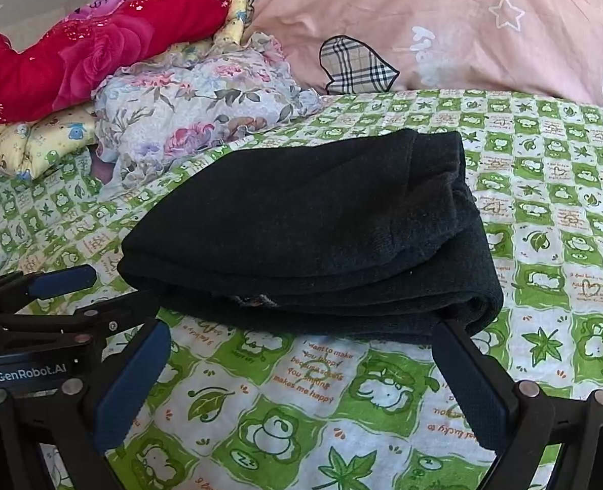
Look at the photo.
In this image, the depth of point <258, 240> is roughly 17 cm.
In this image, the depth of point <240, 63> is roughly 55 cm.
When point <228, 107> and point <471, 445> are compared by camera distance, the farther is point <228, 107>.
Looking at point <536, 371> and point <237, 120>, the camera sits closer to point <536, 371>.
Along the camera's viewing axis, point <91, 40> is 37 cm out.
